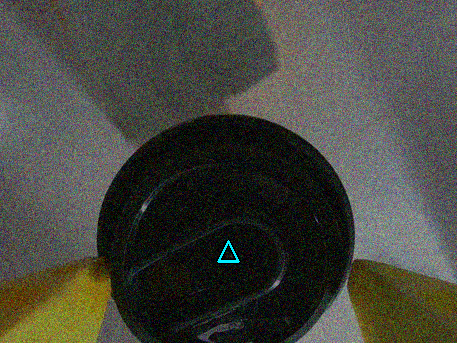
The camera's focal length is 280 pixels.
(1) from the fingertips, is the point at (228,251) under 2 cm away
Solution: yes
